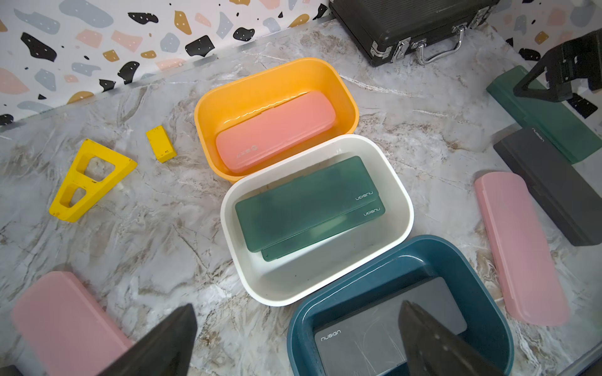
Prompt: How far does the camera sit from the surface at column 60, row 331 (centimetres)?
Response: 28.0 centimetres

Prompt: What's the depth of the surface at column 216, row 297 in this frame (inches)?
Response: 12.1 inches

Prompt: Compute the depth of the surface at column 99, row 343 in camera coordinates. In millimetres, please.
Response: 276 millimetres

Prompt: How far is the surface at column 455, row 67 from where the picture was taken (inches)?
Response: 17.7 inches

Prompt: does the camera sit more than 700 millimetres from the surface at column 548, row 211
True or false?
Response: false

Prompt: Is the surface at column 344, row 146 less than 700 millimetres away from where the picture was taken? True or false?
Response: true

